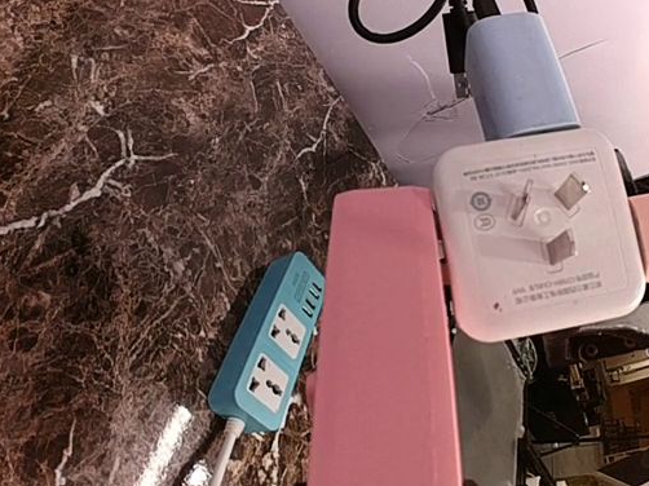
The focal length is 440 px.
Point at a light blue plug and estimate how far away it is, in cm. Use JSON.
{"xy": [252, 388], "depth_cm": 29.5}
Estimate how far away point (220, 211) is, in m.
0.359
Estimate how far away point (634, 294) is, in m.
0.110
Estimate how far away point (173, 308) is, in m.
0.292
